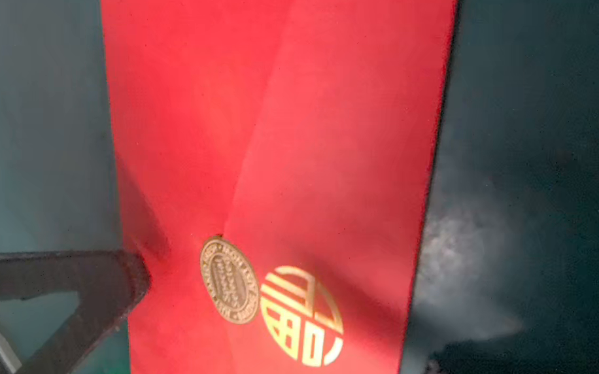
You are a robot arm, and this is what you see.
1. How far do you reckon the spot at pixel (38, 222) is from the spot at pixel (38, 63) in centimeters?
7.5 cm.
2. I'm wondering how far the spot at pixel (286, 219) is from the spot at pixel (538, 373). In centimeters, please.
5.8 cm.
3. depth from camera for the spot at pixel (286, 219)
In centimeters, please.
10.8 cm.
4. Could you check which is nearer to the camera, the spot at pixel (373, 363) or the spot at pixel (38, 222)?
The spot at pixel (373, 363).
